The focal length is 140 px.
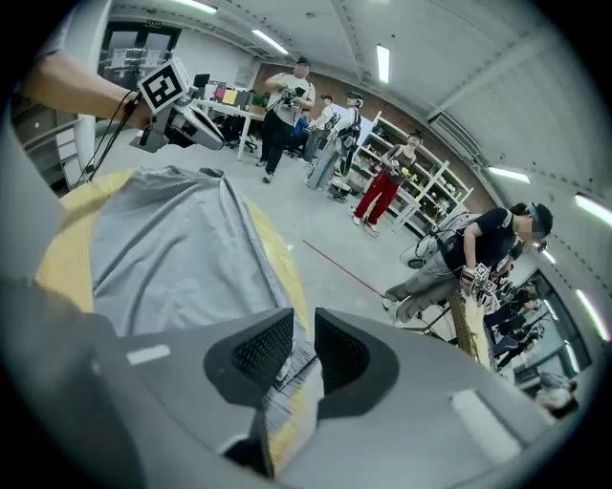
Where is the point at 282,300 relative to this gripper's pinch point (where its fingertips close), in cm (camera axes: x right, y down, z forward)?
(-2.1, 2.5, 6.6)

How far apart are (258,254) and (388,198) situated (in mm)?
2229

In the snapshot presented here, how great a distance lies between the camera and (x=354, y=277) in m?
1.349

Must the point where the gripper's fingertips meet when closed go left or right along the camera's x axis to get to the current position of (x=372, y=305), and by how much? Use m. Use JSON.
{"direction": "right", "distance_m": 0.625}

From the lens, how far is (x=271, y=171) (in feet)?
6.217

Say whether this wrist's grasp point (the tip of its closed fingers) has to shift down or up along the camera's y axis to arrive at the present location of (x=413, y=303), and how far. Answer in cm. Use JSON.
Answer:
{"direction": "down", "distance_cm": 50.4}

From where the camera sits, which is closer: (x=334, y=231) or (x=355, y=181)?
(x=334, y=231)

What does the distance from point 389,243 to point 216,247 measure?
2.645 metres

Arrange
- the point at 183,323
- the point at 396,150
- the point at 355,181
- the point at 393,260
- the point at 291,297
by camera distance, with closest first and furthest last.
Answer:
the point at 183,323
the point at 291,297
the point at 396,150
the point at 393,260
the point at 355,181

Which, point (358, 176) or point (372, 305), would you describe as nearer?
point (372, 305)

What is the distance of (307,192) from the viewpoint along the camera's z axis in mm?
2235

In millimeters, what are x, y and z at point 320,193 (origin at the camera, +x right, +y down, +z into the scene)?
(271, -787, 2448)

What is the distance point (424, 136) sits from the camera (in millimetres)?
2665

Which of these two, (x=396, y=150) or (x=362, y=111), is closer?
(x=396, y=150)

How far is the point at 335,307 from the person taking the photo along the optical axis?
1037mm

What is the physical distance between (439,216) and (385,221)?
6.219ft

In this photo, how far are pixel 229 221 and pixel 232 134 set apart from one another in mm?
2960

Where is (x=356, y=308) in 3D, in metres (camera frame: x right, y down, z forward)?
(0.426, 0.581, 1.106)

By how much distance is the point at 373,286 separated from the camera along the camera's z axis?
4.527ft

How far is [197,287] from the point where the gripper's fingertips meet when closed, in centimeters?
12.1

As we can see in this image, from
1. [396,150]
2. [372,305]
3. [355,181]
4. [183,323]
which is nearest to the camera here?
[183,323]

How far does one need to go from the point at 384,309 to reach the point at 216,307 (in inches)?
59.29

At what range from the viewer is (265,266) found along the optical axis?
193 mm

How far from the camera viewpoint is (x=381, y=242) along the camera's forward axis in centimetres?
214.8

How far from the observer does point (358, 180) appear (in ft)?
9.597

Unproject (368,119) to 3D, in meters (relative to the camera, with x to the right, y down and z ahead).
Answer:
(1.701, -3.191, 3.057)
